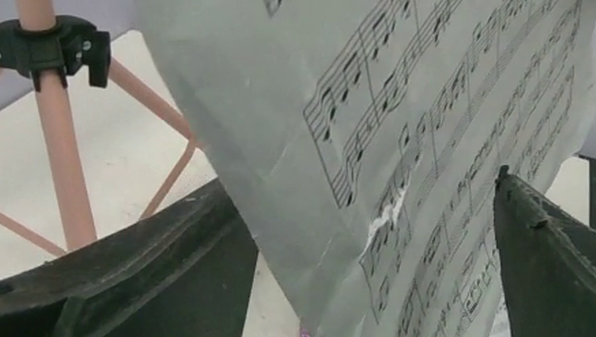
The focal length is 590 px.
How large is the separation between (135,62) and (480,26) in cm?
77.5

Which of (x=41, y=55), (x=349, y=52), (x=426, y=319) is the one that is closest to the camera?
(x=349, y=52)

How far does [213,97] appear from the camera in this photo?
7.8cm

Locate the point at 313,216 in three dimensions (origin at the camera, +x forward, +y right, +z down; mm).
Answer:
(104, 3, 8)

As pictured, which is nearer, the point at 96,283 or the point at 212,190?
the point at 96,283

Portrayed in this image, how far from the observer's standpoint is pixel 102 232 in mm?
620

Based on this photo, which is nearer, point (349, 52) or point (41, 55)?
point (349, 52)

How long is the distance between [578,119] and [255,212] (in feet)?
0.812

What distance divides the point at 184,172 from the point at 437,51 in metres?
0.584

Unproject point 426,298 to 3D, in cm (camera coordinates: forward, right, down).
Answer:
(17.1, 3.8, 3.7)

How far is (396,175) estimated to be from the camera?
0.131m

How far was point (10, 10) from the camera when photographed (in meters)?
0.724

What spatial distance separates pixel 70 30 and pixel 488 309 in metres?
0.295

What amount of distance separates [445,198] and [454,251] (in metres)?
0.030

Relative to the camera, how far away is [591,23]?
251 mm

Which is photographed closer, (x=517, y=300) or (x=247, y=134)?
(x=247, y=134)

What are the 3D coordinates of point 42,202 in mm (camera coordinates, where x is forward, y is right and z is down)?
(646, -252, 32)

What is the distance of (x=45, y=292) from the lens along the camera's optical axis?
0.079 meters

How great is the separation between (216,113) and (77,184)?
1.053 feet

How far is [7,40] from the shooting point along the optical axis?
1.229 ft

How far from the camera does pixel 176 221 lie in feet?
0.360

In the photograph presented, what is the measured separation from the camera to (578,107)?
0.279 m

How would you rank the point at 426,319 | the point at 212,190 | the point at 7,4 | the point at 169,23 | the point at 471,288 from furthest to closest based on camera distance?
the point at 7,4 → the point at 471,288 → the point at 426,319 → the point at 212,190 → the point at 169,23
